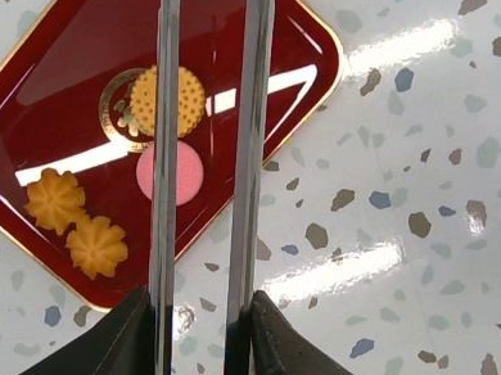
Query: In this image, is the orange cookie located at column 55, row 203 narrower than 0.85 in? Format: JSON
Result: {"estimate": false}
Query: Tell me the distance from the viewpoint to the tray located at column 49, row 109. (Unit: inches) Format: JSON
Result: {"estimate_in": 13.3}
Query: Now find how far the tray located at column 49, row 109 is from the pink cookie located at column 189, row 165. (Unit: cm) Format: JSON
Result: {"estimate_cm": 10.2}
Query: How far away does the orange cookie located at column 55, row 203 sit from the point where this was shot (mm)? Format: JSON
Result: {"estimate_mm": 332}
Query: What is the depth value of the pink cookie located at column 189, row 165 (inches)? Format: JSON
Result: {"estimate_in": 13.1}
